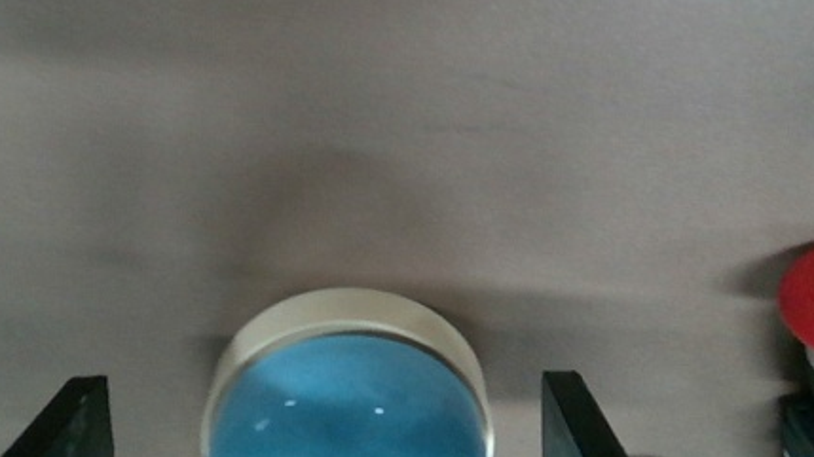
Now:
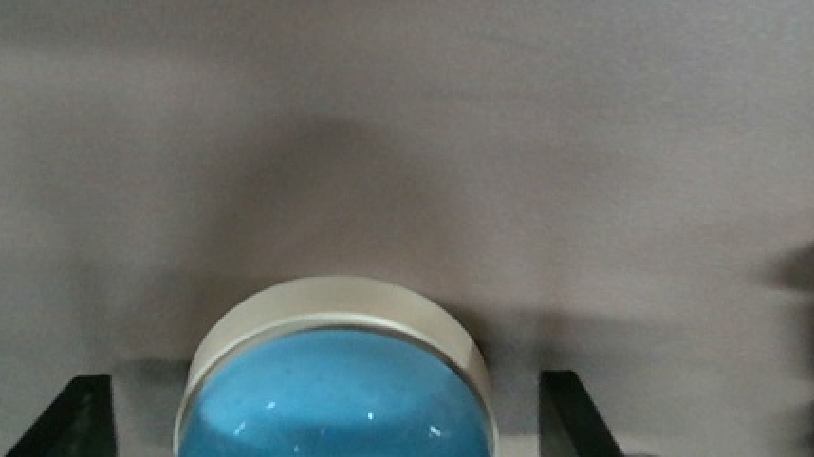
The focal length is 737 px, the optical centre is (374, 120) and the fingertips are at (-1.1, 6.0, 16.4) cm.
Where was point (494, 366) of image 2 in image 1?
[486, 365]
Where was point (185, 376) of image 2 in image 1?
[210, 372]
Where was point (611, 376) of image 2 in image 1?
[593, 376]
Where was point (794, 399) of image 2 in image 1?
[757, 396]
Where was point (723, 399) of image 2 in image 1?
[694, 396]
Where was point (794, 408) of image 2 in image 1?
[757, 405]
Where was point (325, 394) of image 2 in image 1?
[340, 393]
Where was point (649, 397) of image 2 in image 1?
[628, 395]
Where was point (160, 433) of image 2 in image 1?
[188, 422]
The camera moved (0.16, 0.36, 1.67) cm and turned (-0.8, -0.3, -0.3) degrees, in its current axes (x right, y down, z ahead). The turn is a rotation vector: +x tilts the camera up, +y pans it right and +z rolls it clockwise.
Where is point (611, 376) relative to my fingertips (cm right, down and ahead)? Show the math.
In image 1: (593, 376)
Lens distortion: small, but the point shifts too little to triangulate reliably
Depth ≈ 14.4 cm
Right of the camera = (x − centre x) × depth ÷ focal length = (611 − 374) × 14.4 ÷ 737 = 4.6 cm
Down from the camera = (y − centre y) × depth ÷ focal length = (376 − 120) × 14.4 ÷ 737 = 5.0 cm
Offset = (right, down, depth) − fingertips = (4.6, 5.0, 14.4) − (-1.1, 6.0, 16.4) = (5.7, -1.0, -2.0) cm
Between the fingers? no
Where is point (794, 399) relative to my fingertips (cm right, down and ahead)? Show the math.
In image 1: (757, 396)
Lens distortion: small
Without the rotation = (757, 396) rotated by (0.8, 0.3, 0.3) degrees = (759, 387)
Disparity in x = 759 − 794 = -35 px
Pixels from centre = 759 − 374 = 385 px
Depth = (focal length × move right − pixels from centre × move ahead) ÷ disparity = (737 × 0.16 − 385 × 1.67) ÷ (-35) = (117.92 − 642.95) ÷ (-35) = -525.03 ÷ (-35) = 15.0 cm
Right of the camera ≈ 8.7 cm
Down from the camera ≈ 5.8 cm
Offset = (right, down, depth) − fingertips = (8.7, 5.8, 15.0) − (-1.1, 6.0, 16.4) = (9.8, -0.2, -1.4) cm
Between the fingers? no
